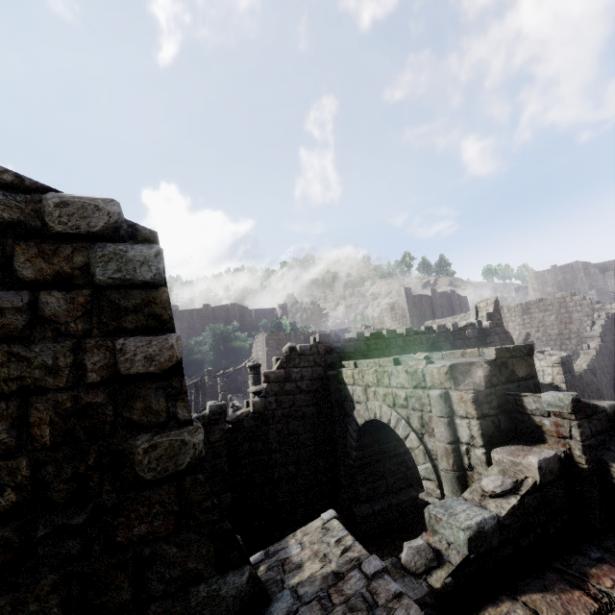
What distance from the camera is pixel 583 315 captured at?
2403 cm

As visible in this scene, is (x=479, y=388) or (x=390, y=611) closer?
(x=390, y=611)

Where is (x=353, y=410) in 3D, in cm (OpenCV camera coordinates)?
(141, 319, 948)

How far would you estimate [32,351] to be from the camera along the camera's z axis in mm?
2693

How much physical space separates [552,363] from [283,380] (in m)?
16.4

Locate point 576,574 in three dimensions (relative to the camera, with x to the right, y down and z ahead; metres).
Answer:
(3.54, 3.52, 4.05)

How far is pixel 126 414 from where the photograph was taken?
288cm

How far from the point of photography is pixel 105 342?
9.59 ft

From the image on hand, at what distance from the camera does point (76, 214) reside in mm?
2998

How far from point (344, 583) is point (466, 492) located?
10.2 ft

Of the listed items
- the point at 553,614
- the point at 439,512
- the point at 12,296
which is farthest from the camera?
the point at 439,512

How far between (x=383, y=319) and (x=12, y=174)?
43759mm

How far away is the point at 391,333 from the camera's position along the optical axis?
40.0 feet

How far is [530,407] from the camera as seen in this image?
562 centimetres

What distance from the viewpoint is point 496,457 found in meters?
5.31

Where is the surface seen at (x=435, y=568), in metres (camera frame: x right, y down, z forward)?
(1.65, 3.36, 3.96)

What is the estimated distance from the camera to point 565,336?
25.0 metres

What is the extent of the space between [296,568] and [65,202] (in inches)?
181

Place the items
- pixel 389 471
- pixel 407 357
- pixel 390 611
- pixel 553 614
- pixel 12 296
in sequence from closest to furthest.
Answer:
pixel 390 611, pixel 12 296, pixel 553 614, pixel 407 357, pixel 389 471

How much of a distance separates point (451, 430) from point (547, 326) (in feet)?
87.6

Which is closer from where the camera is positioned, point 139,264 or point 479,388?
point 139,264

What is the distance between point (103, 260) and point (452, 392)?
20.3 ft

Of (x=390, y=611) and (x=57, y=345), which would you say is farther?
(x=57, y=345)
